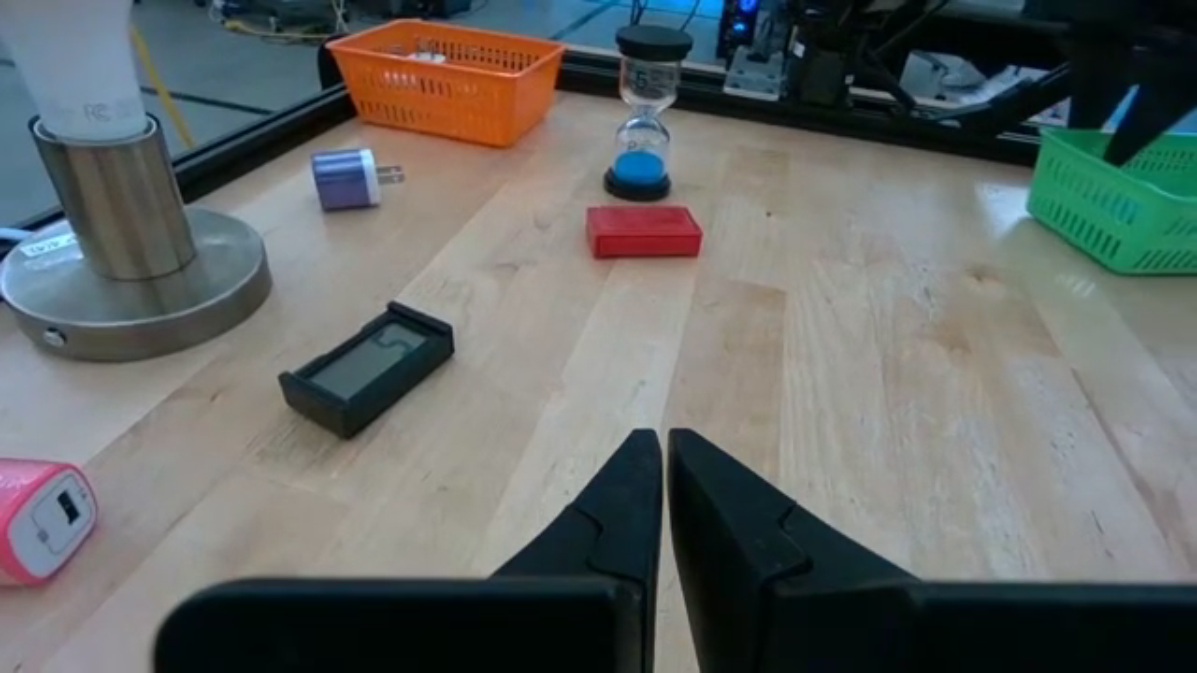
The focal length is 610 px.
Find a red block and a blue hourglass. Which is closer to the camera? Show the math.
Red block: pixel (644, 229), depth ≈ 33.9 cm
Blue hourglass: pixel (642, 113), depth ≈ 38.3 cm
Compare the depths: 33.9 < 38.3
Closer: red block
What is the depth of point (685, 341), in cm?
28.9
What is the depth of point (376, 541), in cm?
19.4
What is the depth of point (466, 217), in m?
0.37
